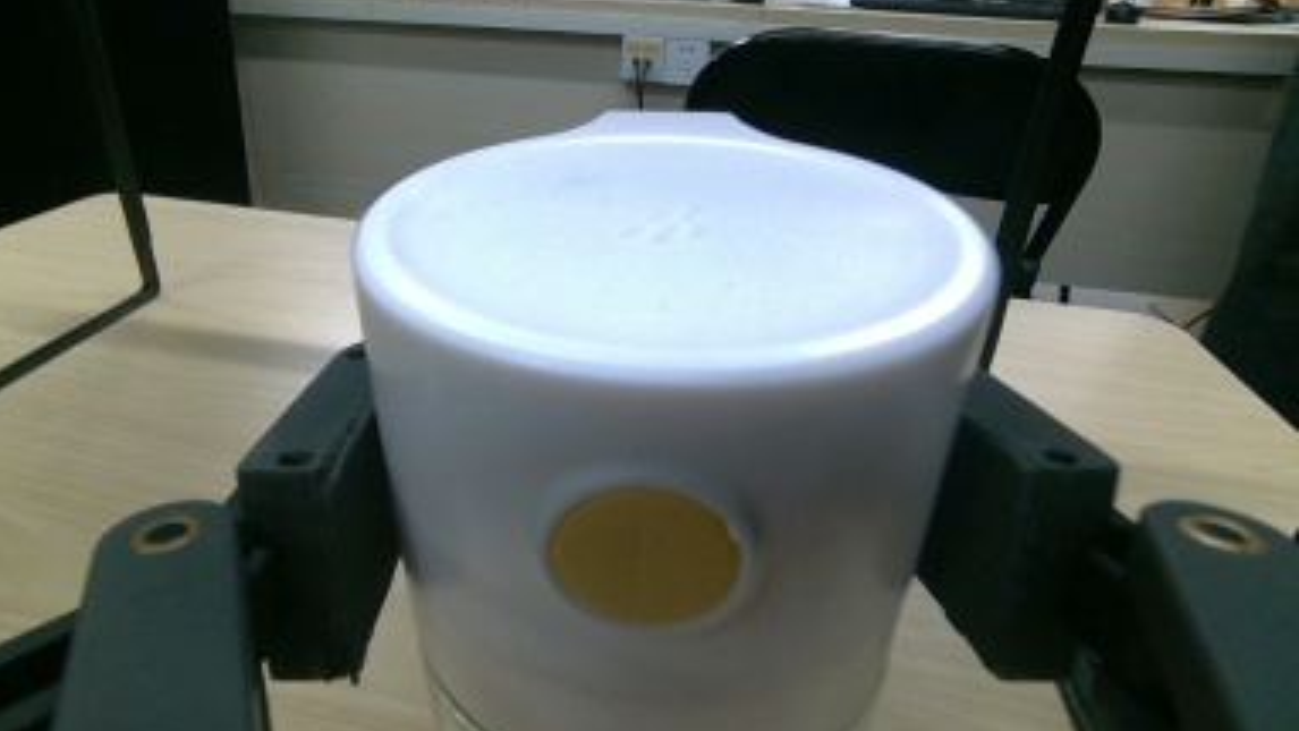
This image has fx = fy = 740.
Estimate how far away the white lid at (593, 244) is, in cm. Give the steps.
Real size ≈ 5.9 cm
Edge pixels: (355, 244), (987, 244)
Size in pixels = 987 − 355 = 632 px
Depth = focal length × real size ÷ size in pixels = 740 × 5.9 ÷ 632 = 6.9 cm
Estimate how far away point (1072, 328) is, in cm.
45.0
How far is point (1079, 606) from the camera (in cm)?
7.0
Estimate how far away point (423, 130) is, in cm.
162.0
